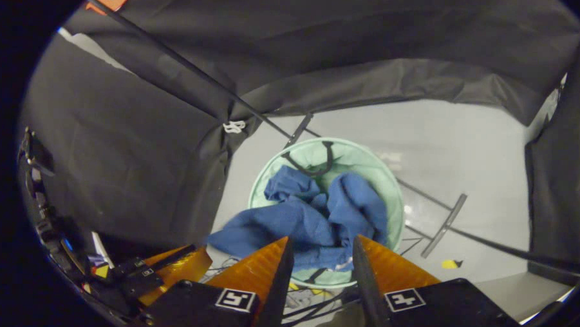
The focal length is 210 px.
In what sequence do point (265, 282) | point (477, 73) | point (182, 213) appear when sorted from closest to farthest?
point (265, 282), point (477, 73), point (182, 213)

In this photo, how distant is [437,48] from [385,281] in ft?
2.78

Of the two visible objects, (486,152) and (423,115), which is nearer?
(486,152)

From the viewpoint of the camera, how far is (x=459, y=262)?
0.43m

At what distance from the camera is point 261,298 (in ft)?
0.25

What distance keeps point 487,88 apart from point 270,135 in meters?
1.08

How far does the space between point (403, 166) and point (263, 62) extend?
70.0 centimetres

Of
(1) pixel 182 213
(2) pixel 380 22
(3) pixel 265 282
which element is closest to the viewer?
(3) pixel 265 282

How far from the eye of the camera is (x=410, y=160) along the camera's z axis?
26.84 inches

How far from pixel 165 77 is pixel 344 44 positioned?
71.3 centimetres

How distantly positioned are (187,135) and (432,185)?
1125mm

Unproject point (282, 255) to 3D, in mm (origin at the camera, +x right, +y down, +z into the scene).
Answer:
(-7, 68, 125)

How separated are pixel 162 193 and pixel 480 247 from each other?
1.61m

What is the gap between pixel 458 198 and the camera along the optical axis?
54.1 cm

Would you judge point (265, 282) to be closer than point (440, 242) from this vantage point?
Yes

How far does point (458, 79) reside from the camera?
59.0 cm

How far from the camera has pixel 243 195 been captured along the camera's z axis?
95.5cm

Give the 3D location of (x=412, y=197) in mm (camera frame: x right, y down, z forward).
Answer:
(421, 137, 618)

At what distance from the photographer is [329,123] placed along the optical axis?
901 millimetres

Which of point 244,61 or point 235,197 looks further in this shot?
point 235,197

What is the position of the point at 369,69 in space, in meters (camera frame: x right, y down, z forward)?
(0.316, -0.441, 0.723)

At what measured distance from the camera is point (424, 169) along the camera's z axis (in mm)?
643

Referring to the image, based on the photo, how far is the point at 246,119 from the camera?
0.98 meters
